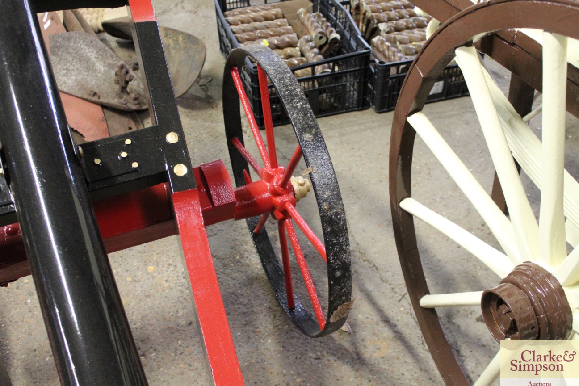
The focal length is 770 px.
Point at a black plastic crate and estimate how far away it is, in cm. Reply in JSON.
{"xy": [395, 78], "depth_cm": 259.8}
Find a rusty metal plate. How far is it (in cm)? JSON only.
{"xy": [94, 72], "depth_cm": 264.5}
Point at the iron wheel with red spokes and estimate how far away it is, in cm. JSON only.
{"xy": [290, 195], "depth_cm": 185.2}
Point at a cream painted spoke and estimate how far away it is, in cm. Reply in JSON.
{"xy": [554, 148], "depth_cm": 139.9}
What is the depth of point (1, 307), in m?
2.054
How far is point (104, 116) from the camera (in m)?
2.522
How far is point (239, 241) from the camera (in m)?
2.224
